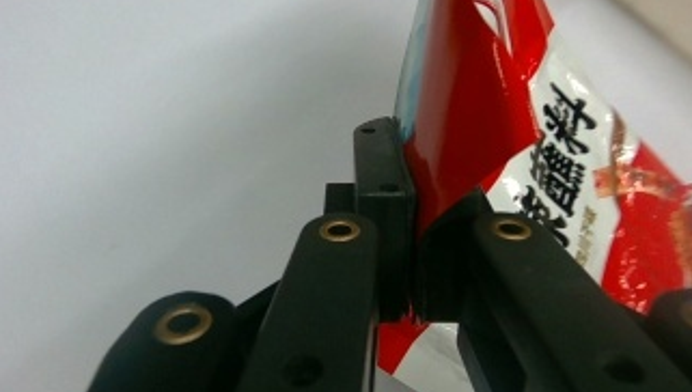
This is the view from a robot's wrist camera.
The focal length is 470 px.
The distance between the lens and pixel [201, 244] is 0.176 m.
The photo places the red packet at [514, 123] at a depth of 0.071 m.
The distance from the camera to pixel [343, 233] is 0.081 m.
